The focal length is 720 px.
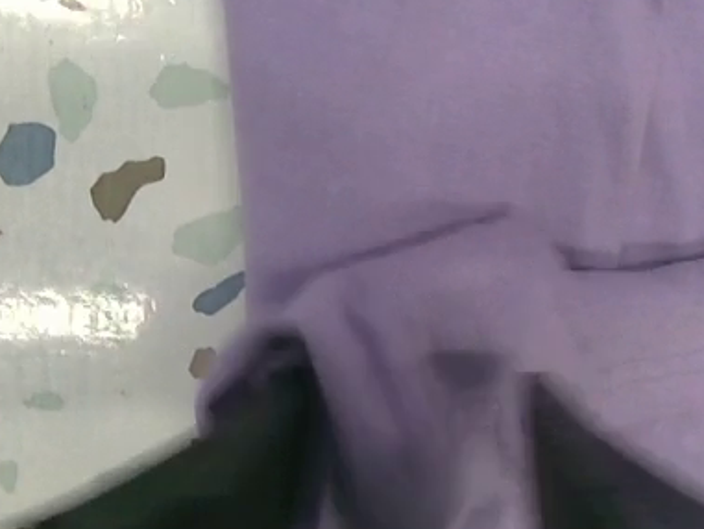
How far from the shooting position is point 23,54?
0.552 feet

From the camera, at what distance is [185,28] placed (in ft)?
0.559

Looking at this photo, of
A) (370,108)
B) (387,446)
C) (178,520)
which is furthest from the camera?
(370,108)

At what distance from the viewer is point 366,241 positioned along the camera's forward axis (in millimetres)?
178

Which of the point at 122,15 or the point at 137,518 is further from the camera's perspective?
the point at 122,15

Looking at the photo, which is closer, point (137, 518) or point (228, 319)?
point (137, 518)

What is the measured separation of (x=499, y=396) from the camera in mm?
166

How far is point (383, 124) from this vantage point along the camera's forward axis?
0.177 metres

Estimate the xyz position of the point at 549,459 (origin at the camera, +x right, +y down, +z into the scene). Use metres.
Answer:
(0.028, 0.028, 0.101)

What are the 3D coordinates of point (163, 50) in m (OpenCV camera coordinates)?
(-0.042, -0.048, 0.171)

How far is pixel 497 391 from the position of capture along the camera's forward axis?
0.166 meters

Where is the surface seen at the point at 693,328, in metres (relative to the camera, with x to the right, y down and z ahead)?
(0.094, 0.018, 0.187)

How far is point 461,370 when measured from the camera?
162 mm

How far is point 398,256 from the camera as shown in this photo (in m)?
0.166

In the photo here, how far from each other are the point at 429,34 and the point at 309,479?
0.350 feet

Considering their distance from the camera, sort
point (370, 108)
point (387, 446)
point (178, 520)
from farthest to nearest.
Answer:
point (370, 108)
point (387, 446)
point (178, 520)

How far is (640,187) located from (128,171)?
131 mm

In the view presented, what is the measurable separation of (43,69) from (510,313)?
0.387 ft

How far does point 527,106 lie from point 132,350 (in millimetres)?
116

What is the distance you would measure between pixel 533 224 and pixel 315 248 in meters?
0.057

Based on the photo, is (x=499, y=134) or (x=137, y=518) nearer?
(x=137, y=518)

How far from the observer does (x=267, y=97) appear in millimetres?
173

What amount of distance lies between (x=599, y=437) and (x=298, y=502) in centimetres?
6.3
